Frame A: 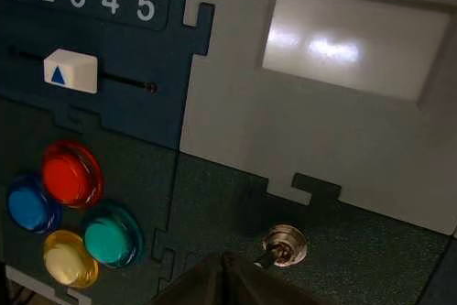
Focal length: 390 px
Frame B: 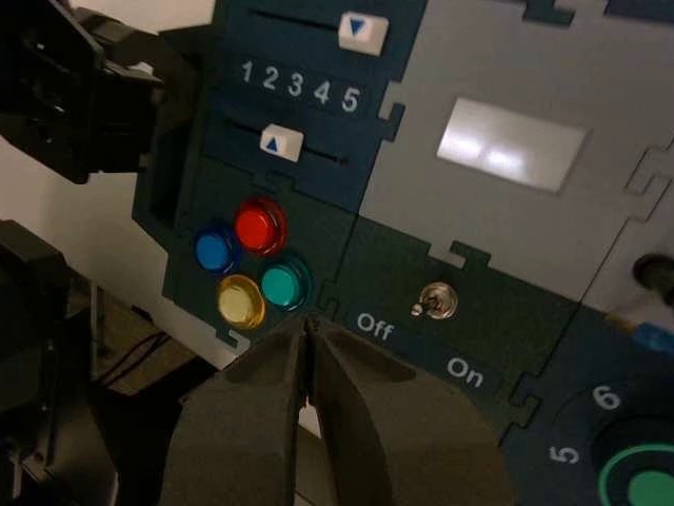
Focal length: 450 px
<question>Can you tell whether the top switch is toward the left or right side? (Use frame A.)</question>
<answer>Left.</answer>
